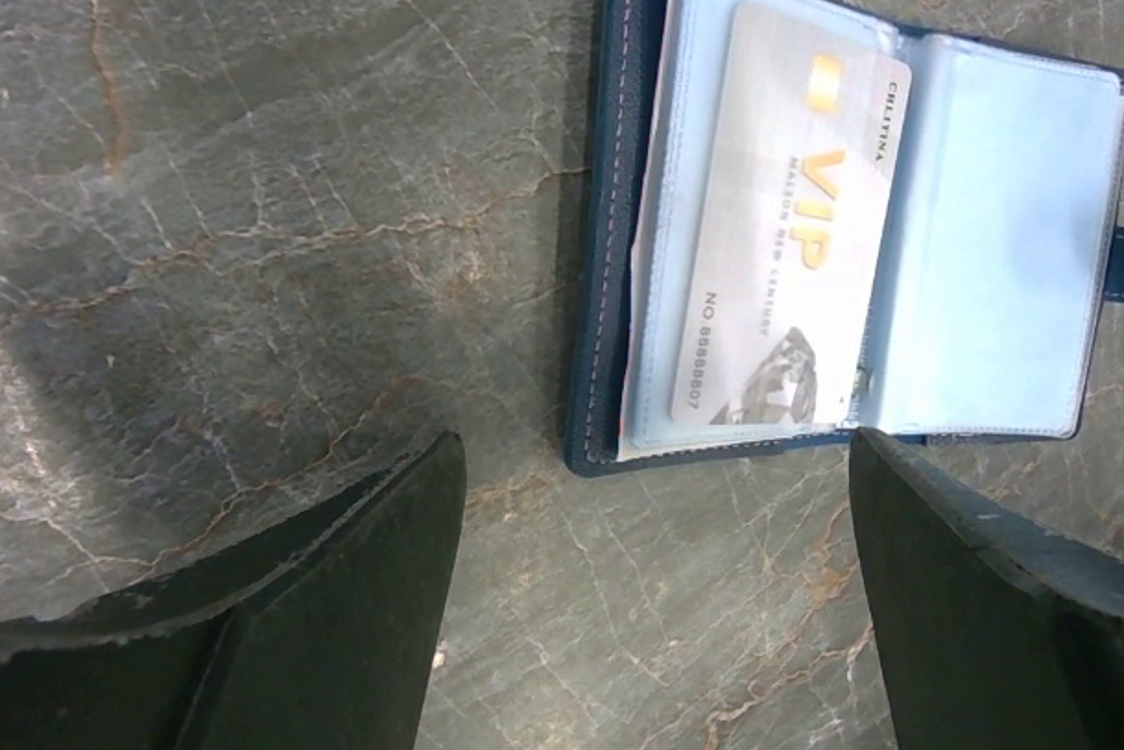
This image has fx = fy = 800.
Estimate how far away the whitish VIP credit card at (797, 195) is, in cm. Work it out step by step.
Actual size ~ 8.5 cm
Endpoints: (758, 424), (826, 31)
Apparent size = sqrt((826 - 758)**2 + (424 - 31)**2) = 399 px
Depth = focal length * actual size / apparent size = 800 * 8.5 / 399 = 17.0 cm
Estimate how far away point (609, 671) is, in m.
0.183
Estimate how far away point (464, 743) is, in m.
0.166
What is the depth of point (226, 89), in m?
0.123
